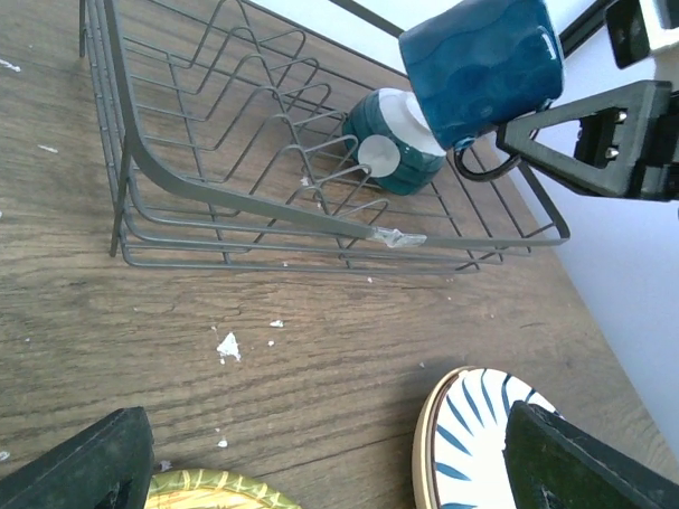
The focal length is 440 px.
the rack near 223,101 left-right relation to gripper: left
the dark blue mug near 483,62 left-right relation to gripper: right
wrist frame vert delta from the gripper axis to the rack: 46 millimetres up
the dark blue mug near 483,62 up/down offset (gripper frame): 76 millimetres up
